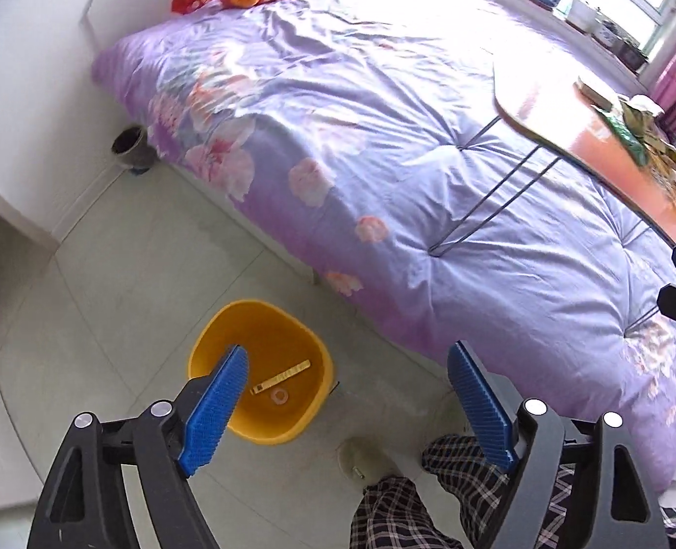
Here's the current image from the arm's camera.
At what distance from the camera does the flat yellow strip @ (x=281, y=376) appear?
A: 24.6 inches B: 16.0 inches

A

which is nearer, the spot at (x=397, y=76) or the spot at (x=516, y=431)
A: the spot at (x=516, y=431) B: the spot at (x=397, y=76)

A

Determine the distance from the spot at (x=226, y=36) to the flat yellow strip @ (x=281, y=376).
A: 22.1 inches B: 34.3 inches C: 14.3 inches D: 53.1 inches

B

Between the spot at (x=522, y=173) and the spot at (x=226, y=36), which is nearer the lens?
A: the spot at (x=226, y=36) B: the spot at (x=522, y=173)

B

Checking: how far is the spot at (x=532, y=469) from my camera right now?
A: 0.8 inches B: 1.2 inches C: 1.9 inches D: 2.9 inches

C

